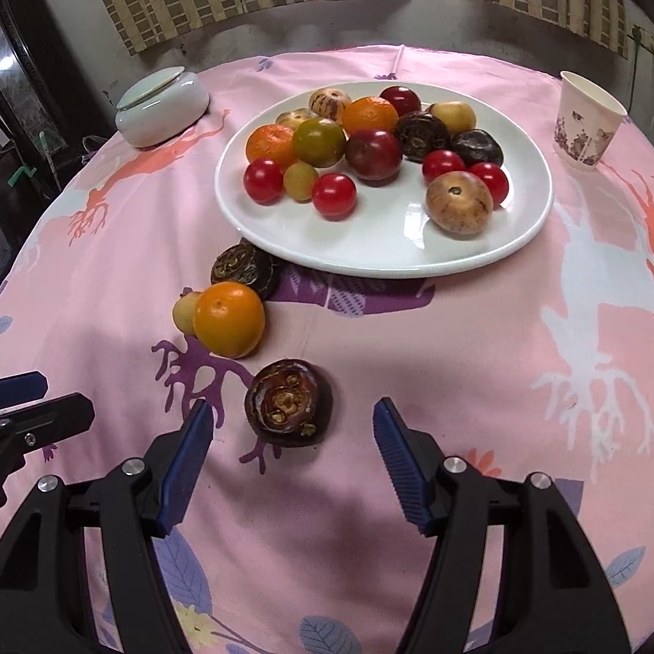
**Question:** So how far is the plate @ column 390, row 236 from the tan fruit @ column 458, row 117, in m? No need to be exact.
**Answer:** 0.13 m

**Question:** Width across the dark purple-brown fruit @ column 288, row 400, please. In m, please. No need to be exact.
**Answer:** 0.04 m

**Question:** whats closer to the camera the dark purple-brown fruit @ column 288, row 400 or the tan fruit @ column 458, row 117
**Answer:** the dark purple-brown fruit

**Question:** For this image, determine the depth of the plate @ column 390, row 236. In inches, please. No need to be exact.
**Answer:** 7 in

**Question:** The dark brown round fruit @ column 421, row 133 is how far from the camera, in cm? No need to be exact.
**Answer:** 18 cm

